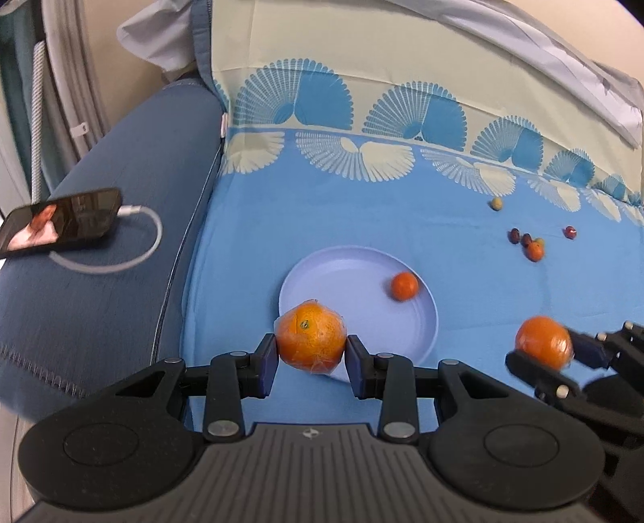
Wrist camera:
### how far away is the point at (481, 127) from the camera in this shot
25.1in.

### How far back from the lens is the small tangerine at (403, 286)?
15.3in.

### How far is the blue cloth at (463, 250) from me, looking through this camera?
19.0in.

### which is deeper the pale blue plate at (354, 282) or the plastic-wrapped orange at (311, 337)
The pale blue plate.

